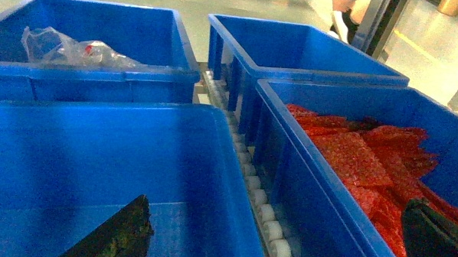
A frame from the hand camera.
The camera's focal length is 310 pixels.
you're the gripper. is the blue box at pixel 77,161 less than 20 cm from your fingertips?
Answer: no
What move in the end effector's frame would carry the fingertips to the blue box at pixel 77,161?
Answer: left by 23.0 cm / down by 14.6 cm / forward by 23.7 cm
